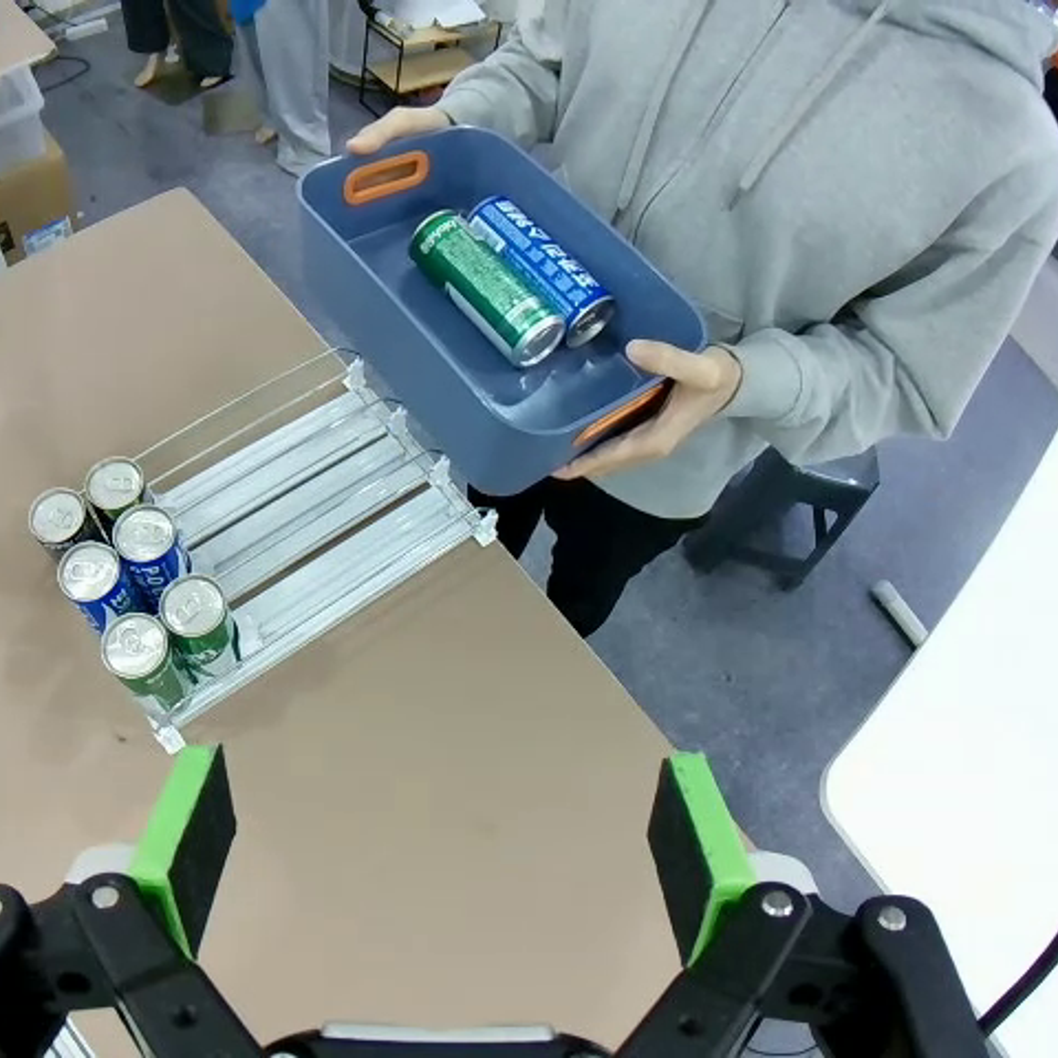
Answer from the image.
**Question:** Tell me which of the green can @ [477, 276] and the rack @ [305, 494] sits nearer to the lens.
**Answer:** the green can

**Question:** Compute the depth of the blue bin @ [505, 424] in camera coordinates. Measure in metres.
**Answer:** 0.492 m

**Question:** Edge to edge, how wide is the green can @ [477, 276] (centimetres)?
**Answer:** 5.0 cm

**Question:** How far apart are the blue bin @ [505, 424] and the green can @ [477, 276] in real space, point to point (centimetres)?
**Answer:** 14.5 cm

